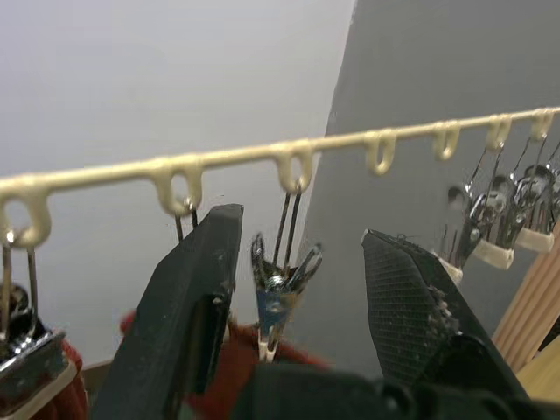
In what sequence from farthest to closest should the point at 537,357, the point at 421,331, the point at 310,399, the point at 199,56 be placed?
1. the point at 199,56
2. the point at 537,357
3. the point at 421,331
4. the point at 310,399

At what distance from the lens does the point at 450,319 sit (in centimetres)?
6.4

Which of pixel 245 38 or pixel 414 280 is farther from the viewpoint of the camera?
pixel 245 38

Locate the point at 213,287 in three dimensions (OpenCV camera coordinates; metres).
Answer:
(-0.013, 0.015, 0.068)

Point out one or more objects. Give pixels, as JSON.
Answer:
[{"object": "metal clip", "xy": [278, 290]}]

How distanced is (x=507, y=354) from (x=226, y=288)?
0.48 m

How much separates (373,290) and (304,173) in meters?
0.07

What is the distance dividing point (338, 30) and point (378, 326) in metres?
0.84

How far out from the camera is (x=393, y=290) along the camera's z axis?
0.271 ft

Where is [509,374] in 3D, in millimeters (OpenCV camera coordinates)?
(40, 28, 59)

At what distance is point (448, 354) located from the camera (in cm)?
6.2

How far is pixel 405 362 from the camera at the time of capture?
7.0 cm

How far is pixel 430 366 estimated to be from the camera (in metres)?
0.06

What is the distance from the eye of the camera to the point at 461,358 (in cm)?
6.2

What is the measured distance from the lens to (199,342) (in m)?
0.07

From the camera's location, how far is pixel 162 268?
0.07 m

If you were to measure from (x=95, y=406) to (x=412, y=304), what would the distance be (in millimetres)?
60

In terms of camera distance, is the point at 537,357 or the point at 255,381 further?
the point at 537,357
